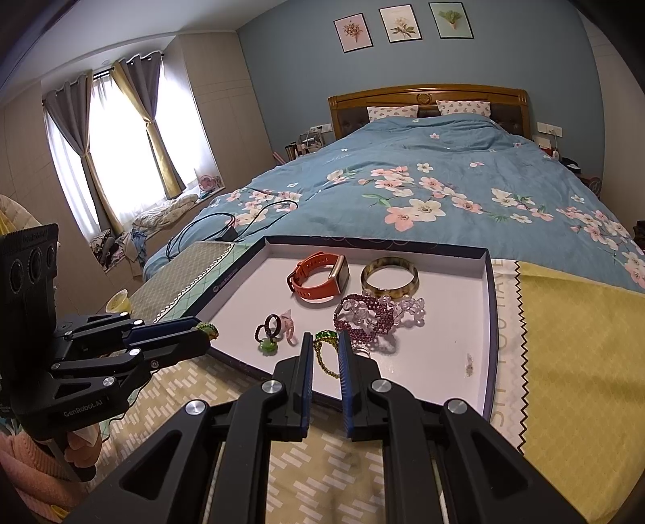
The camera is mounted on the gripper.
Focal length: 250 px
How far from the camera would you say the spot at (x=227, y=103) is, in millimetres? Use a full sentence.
Seen from the camera, the spot at (x=227, y=103) lies at a depth of 2018 millimetres.

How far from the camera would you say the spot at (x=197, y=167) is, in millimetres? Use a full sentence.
Seen from the camera, the spot at (x=197, y=167) lies at a depth of 2280 millimetres.

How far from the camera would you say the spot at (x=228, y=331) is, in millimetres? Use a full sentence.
Seen from the camera, the spot at (x=228, y=331) lies at a depth of 258 millimetres.

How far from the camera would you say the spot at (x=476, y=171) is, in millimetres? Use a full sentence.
Seen from the camera, the spot at (x=476, y=171) lies at a depth of 742 millimetres.

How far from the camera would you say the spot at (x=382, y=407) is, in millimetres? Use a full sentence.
Seen from the camera, the spot at (x=382, y=407) lies at a depth of 73 millimetres.

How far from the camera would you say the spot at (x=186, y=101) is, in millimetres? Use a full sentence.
Seen from the camera, the spot at (x=186, y=101) lies at a depth of 1719 millimetres.

